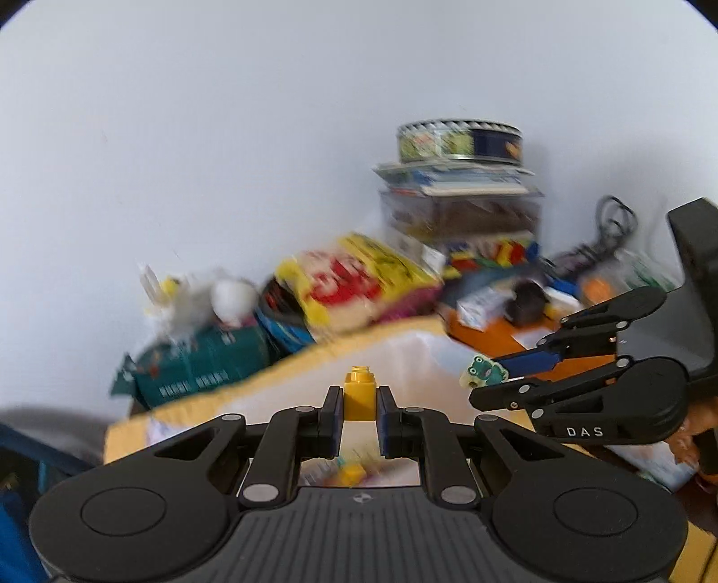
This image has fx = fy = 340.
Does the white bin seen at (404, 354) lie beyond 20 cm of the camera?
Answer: Yes.
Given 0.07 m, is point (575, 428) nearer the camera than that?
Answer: No.
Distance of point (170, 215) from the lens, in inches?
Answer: 22.8 in.
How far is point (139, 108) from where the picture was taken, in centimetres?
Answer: 46.3 cm.
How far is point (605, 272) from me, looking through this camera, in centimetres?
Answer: 43.1 cm.
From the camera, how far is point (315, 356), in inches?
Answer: 21.7 in.
